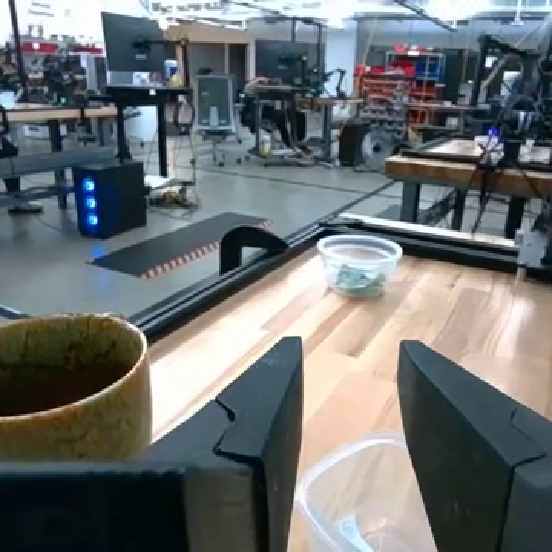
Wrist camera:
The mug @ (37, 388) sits twenty-four centimetres from the gripper's fingertips.
